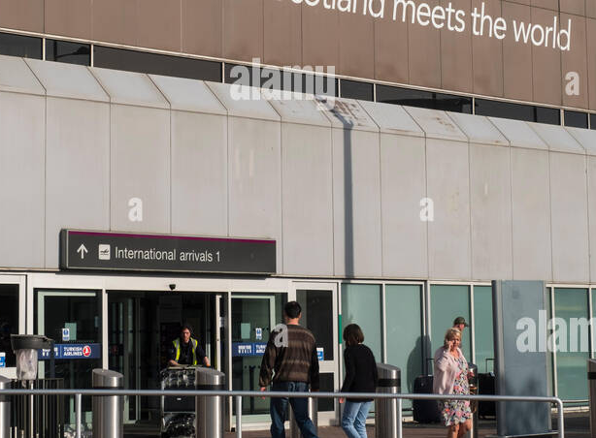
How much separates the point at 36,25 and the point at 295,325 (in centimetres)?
789

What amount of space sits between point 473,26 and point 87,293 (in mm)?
11491

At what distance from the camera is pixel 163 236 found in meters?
24.0

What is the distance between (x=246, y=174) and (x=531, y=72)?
9231 mm

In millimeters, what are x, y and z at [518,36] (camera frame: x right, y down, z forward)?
(4645, -3845, 32035)

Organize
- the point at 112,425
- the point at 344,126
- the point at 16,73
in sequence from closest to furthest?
1. the point at 112,425
2. the point at 16,73
3. the point at 344,126

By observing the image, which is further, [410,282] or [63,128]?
[410,282]

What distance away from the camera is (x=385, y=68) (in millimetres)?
29243

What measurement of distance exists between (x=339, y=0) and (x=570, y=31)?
22.6 feet

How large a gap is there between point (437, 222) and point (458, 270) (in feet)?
3.36

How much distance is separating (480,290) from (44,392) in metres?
16.4

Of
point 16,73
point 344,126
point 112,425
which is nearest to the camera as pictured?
point 112,425

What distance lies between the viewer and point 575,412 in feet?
99.9

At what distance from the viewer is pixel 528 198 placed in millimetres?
30247

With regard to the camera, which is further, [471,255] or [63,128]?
[471,255]

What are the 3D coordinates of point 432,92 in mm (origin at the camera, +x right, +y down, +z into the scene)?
(2656, -2501, 30137)

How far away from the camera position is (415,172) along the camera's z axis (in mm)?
28084

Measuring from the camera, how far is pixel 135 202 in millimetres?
23813

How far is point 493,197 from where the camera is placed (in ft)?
96.8

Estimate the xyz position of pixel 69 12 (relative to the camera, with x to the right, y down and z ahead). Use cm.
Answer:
(-366, -332, 2431)

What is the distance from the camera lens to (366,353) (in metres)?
19.0

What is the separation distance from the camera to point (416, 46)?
29.9 meters

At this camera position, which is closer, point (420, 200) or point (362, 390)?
point (362, 390)
